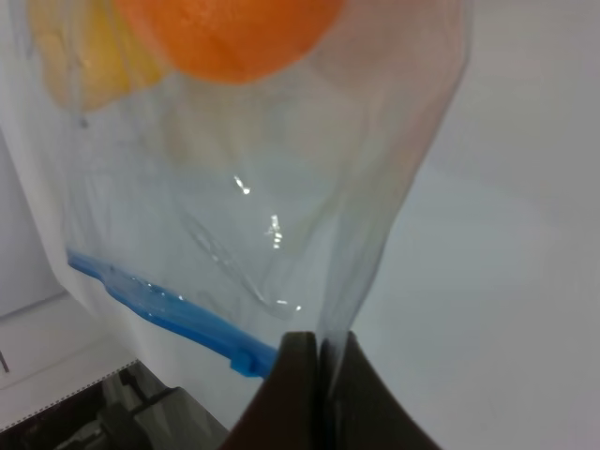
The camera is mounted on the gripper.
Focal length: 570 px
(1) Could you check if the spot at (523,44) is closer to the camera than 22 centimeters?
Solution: yes
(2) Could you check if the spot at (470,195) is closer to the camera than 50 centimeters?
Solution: yes
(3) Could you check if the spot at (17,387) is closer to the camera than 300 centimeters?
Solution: yes
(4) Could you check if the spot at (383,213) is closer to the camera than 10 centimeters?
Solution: no
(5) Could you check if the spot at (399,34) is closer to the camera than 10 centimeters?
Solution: no
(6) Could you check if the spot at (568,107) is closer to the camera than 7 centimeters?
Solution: no
